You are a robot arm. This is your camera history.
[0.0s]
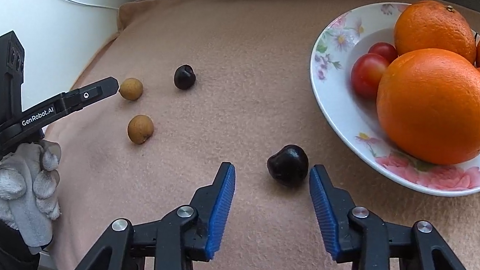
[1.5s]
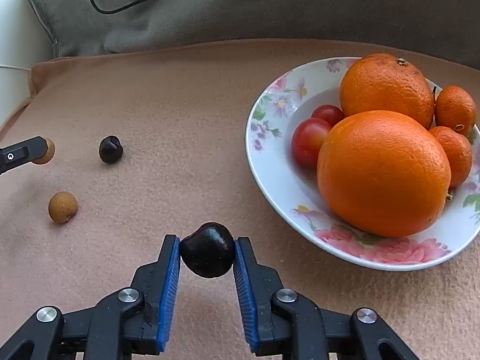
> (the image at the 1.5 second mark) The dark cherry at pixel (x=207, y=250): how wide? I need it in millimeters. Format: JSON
{"estimate_mm": 24}
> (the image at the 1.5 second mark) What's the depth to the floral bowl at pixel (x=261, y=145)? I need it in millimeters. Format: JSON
{"estimate_mm": 169}
